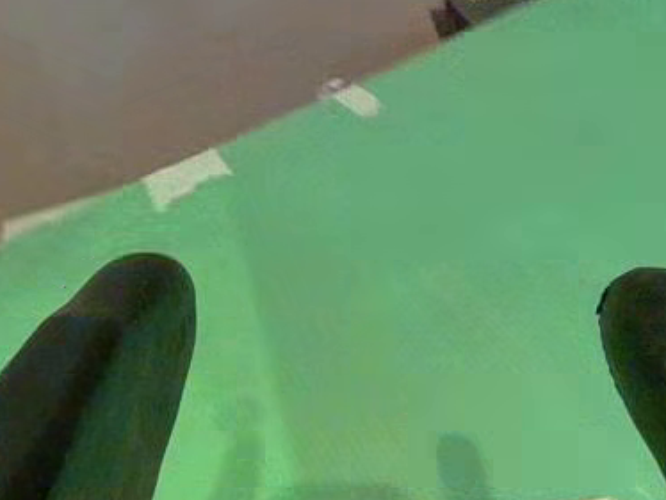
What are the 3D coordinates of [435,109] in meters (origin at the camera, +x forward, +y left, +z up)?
(0.426, -0.061, 0.083)

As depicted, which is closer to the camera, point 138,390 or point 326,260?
point 138,390

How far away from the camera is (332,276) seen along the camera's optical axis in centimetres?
35.1

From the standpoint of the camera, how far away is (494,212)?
1.174 feet

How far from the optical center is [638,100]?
0.39 meters

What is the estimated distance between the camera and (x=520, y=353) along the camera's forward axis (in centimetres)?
29.7

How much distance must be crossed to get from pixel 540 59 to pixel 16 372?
0.42 metres

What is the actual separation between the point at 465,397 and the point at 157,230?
0.660 feet

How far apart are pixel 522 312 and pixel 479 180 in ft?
0.30

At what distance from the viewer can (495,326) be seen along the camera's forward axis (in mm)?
310

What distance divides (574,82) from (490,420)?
0.23 m

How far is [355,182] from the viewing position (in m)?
0.40

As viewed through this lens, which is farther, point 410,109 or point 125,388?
point 410,109

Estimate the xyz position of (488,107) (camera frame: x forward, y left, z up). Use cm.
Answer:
(41.7, -9.1, 8.3)

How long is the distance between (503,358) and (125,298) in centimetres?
23.5

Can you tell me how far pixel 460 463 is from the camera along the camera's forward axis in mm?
269

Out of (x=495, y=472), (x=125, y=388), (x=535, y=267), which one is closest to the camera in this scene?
(x=125, y=388)

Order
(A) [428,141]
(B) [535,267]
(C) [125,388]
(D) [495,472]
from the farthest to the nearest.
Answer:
(A) [428,141], (B) [535,267], (D) [495,472], (C) [125,388]

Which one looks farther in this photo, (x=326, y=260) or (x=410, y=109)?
(x=410, y=109)

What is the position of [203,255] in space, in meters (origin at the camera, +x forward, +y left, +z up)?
(0.382, 0.067, -0.003)

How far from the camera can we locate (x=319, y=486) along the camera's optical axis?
0.903 ft

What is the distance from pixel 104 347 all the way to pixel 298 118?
1.272 feet

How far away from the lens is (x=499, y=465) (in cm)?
26.6
